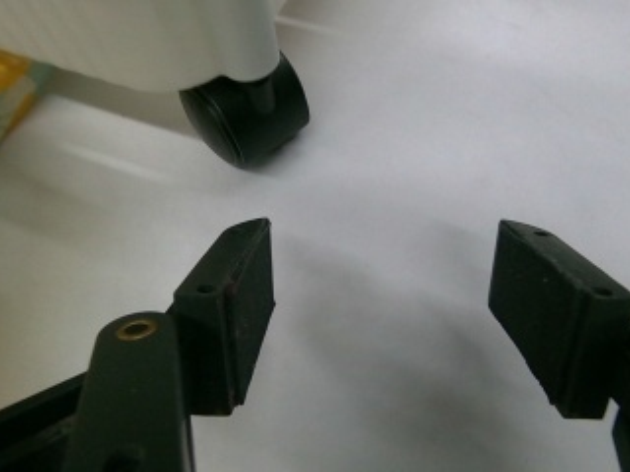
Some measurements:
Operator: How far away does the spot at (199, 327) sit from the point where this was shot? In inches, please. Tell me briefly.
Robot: Close to 2.8 inches.
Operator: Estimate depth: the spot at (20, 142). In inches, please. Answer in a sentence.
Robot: It's about 6.4 inches away.
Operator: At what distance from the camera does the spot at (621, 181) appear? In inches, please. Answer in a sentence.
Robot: That's 5.3 inches.
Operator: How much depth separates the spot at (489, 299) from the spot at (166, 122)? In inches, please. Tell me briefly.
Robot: Roughly 1.7 inches.
